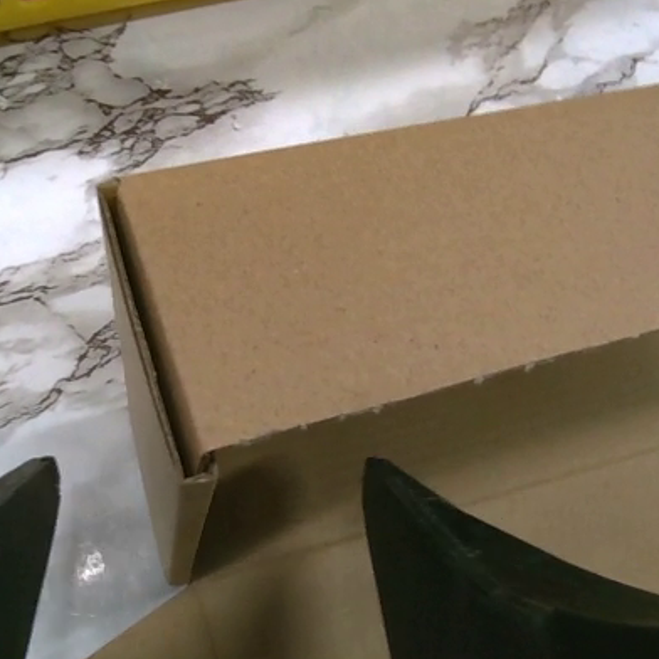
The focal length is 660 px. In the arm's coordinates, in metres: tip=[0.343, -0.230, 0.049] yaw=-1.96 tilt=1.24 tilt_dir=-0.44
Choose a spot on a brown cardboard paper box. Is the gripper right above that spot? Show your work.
Brown cardboard paper box: at (510, 305)
Where the gripper would land: (208, 475)
Gap right in the picture ≈ 0.039 m
Gap up in the picture ≈ 0.011 m
Picture right, in the arm's axes = (cos(yaw), sin(yaw)) = (cos(-1.96), sin(-1.96)) = (-0.379, -0.925)
Picture up, in the arm's axes = (-sin(yaw), cos(yaw)) = (0.925, -0.379)
Move = gap right × picture right + gap up × picture up = 0.039 × (-0.379, -0.925) + 0.011 × (0.925, -0.379) = (-0.005, -0.040) m
New position = tip + move = (0.343, -0.230) + (-0.005, -0.040) = (0.338, -0.270) m
Length of the move = √((-0.005)² + (-0.040)²) = 0.040 m
Lined up (within 0.02 m)? 0.040 ≥ 0.02, so no
